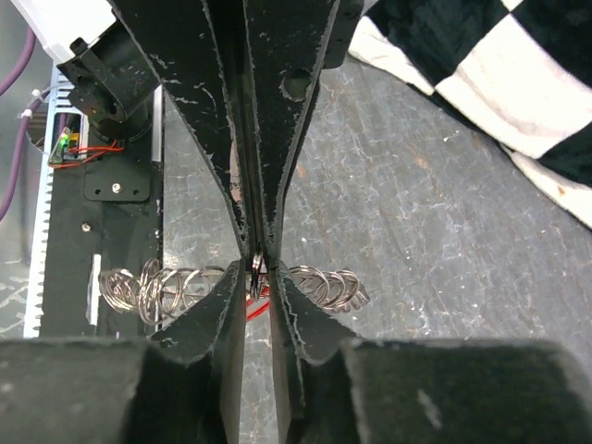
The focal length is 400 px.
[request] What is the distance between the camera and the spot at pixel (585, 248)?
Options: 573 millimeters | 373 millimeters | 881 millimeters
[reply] 573 millimeters
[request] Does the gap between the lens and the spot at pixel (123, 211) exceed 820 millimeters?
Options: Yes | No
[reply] No
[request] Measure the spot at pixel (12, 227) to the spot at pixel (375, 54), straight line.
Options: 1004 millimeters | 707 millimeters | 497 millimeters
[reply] 497 millimeters
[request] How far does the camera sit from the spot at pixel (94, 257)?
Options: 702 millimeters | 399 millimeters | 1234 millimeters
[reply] 399 millimeters
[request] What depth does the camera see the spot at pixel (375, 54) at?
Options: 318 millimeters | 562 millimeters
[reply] 562 millimeters
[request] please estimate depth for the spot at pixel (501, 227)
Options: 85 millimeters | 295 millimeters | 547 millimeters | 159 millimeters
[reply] 547 millimeters
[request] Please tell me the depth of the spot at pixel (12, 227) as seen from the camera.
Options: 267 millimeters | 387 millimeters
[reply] 387 millimeters
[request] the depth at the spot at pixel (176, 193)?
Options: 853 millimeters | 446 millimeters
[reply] 446 millimeters
